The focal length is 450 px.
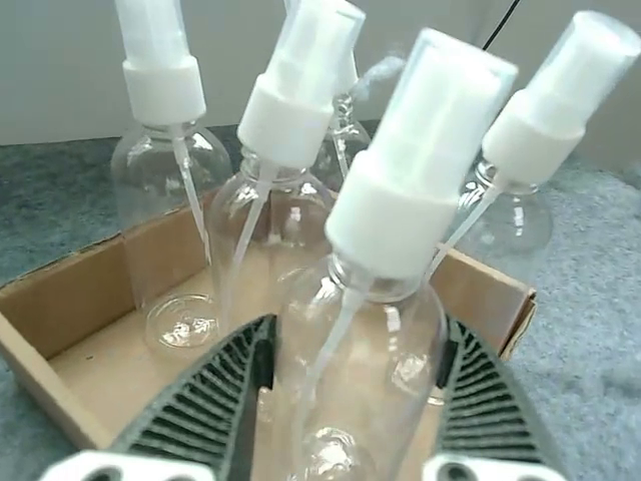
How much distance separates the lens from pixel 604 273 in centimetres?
28.2

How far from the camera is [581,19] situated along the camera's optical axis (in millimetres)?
110

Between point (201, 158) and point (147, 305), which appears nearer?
point (201, 158)

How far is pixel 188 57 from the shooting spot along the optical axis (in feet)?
0.447

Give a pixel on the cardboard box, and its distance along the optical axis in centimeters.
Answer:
(60, 300), 18.3 centimeters

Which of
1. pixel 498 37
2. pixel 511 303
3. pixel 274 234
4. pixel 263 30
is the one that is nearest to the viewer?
pixel 274 234

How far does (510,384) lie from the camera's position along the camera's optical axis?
97mm

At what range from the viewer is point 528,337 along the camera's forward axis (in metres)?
0.232

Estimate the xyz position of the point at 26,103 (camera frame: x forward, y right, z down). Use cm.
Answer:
(32.7, -22.2, -9.9)

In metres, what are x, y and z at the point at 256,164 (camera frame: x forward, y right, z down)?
(0.125, -0.021, -0.021)

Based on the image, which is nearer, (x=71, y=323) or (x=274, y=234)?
(x=274, y=234)

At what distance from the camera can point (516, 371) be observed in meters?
0.213

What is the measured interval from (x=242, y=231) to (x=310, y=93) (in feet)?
0.159

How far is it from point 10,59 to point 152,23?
0.844ft

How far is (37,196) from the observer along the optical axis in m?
0.287

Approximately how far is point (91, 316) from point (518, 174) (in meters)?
0.180

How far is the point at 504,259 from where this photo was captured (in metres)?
0.154

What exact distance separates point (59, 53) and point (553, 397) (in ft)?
1.220
